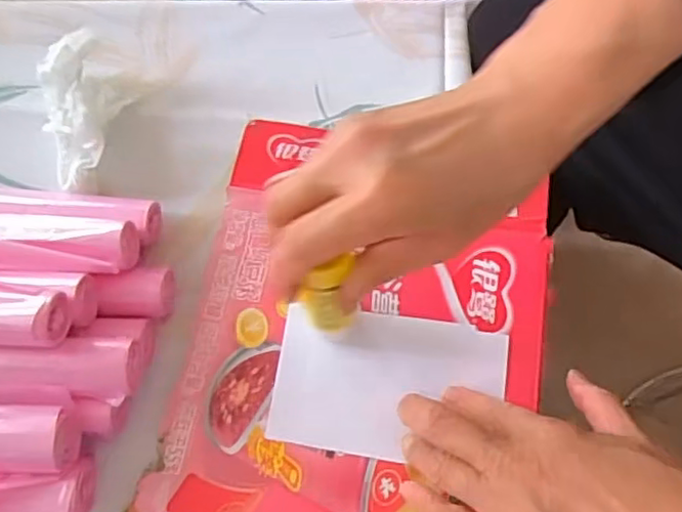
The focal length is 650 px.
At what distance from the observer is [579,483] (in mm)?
270

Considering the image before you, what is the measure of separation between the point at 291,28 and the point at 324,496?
1.047 ft

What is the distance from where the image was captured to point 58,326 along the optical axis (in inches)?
12.94

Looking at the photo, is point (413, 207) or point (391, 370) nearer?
point (413, 207)

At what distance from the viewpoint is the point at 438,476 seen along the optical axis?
0.30 metres

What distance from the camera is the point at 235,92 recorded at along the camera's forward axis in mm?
447

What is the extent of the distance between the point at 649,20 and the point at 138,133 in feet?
1.04

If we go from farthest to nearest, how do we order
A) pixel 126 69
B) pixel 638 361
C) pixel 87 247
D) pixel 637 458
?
pixel 638 361 > pixel 126 69 > pixel 87 247 > pixel 637 458

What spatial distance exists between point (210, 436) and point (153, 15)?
0.31 metres

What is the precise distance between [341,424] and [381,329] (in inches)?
2.30

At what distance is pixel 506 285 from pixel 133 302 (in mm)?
216

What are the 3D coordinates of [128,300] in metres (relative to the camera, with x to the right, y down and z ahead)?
(-0.120, 0.025, 0.366)

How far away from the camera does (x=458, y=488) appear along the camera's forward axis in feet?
0.95

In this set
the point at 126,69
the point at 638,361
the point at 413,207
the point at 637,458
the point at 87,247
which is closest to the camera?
the point at 413,207

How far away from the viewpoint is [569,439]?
0.28m

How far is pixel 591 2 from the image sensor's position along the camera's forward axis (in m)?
0.24

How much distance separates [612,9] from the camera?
0.784 feet

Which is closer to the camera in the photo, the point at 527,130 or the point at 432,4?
the point at 527,130

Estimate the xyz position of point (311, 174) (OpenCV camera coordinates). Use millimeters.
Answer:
(-12, -32, 258)

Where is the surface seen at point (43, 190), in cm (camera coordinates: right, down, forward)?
(-18.7, -4.1, 40.9)

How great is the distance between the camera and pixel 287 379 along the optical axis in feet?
1.20

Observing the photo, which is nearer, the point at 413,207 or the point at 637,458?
the point at 413,207
